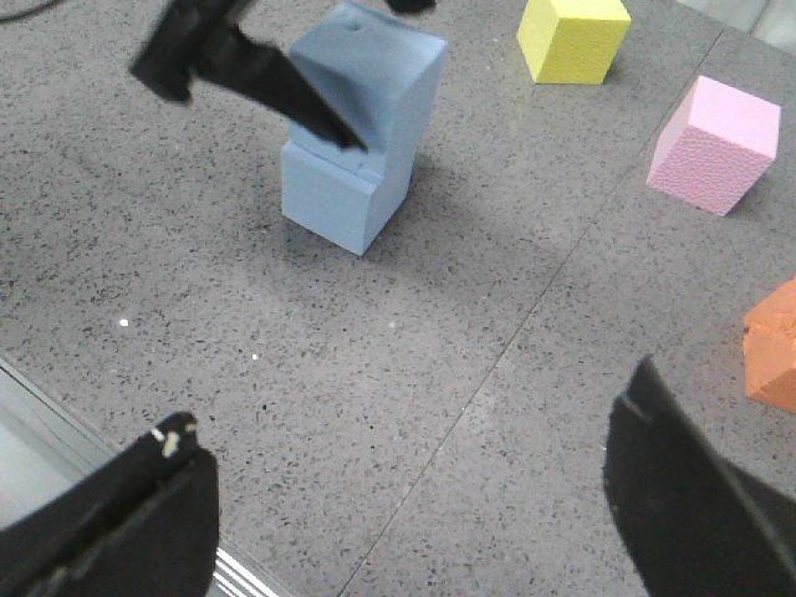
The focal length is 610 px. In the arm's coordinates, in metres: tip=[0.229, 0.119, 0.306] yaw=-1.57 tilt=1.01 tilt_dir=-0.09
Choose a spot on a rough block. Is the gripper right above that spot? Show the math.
Rough block: at (769, 341)
Where the gripper would land: below the picture
Error right in the picture ≈ 0.238 m
Error up in the picture ≈ 0.145 m
Picture right, in the arm's axes = (cos(yaw), sin(yaw)) = (cos(-1.57), sin(-1.57)) = (0.001, -1.000)
Picture up, in the arm's axes = (-sin(yaw), cos(yaw)) = (1.000, 0.001)
Move = error right × picture right + error up × picture up = 0.238 × (0.001, -1.000) + 0.145 × (1.000, 0.001) = (0.145, -0.238) m
Target = tip + move = (0.229, 0.119) + (0.145, -0.238) = (0.374, -0.119) m
Distance to move = √(0.145² + (-0.238)²) = 0.279 m
Lined up (within 0.02 m)? 0.279 ≥ 0.02, so no
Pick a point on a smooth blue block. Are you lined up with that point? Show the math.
Smooth blue block: at (374, 67)
Where the gripper would land: below the picture
Error right in the picture ≈ -0.003 m
Error up in the picture ≈ 0.223 m
Picture right, in the arm's axes = (cos(yaw), sin(yaw)) = (cos(-1.57), sin(-1.57)) = (0.001, -1.000)
Picture up, in the arm's axes = (-sin(yaw), cos(yaw)) = (1.000, 0.001)
Move = error right × picture right + error up × picture up = -0.003 × (0.001, -1.000) + 0.223 × (1.000, 0.001) = (0.223, 0.003) m
Target = tip + move = (0.229, 0.119) + (0.223, 0.003) = (0.452, 0.122) m
Distance to move = √(0.223² + 0.003²) = 0.223 m
Lined up (within 0.02 m)? 0.223 ≥ 0.02, so no
